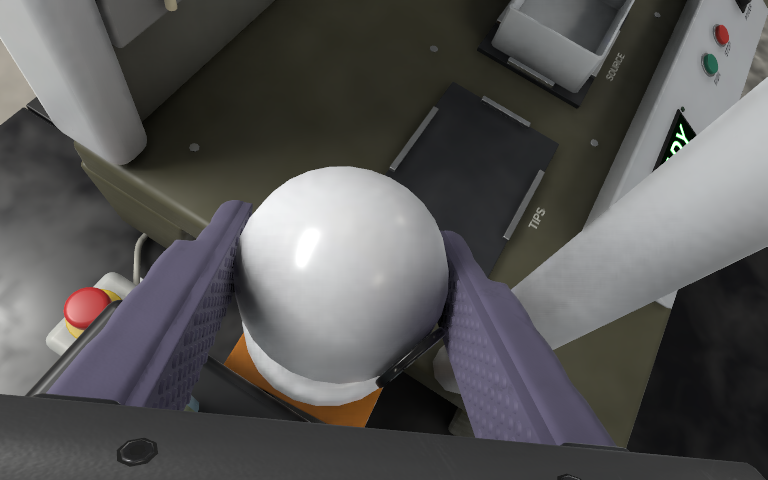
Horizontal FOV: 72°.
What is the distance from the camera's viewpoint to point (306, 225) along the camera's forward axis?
14.6 cm

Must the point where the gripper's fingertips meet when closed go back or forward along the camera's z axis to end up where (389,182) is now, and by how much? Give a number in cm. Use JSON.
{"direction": "back", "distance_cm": 4.4}

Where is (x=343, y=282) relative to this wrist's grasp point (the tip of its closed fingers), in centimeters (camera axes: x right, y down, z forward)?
(0.6, 1.0, -6.5)

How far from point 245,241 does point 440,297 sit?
0.062 meters

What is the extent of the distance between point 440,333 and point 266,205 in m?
0.066

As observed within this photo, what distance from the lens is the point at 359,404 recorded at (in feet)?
0.796

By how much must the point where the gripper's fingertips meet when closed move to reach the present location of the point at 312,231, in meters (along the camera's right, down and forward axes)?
(-0.003, -0.004, -0.062)

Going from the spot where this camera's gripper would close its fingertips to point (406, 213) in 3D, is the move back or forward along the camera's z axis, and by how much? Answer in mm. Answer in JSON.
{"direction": "back", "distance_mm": 52}

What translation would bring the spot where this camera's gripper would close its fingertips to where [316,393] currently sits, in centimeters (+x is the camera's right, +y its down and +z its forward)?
(-0.9, 5.7, -0.6)

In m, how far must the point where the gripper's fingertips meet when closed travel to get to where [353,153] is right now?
0.193

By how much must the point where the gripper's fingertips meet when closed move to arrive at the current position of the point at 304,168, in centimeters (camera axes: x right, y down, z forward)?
(-4.0, -5.3, 16.9)

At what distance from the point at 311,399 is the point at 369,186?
0.094m

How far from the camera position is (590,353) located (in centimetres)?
35.7

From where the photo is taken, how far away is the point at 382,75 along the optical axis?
0.425 meters

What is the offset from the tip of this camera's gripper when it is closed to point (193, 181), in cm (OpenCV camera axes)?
(-11.2, -4.1, 14.9)

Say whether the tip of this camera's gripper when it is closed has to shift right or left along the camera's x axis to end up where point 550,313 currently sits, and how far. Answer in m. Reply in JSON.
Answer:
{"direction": "right", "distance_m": 0.078}

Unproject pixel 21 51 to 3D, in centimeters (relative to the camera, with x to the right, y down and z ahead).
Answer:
(-18.7, -9.7, 27.2)

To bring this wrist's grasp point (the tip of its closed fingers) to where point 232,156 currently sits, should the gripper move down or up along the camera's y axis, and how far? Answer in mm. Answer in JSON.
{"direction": "up", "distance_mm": 61}

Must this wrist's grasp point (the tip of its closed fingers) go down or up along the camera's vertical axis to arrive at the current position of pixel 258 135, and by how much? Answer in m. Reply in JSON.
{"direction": "up", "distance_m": 0.077}

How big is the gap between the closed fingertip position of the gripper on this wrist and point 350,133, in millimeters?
206
